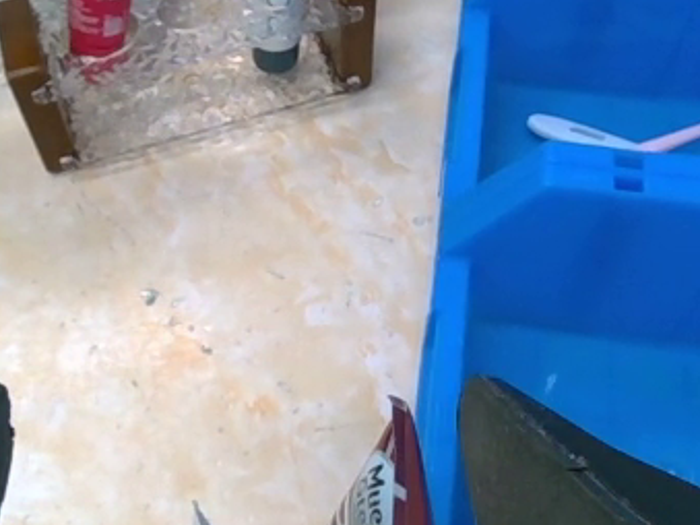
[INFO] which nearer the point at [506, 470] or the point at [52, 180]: point at [506, 470]
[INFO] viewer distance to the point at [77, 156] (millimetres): 477
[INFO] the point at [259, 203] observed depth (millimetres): 476
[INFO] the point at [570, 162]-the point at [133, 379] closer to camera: point at [570, 162]
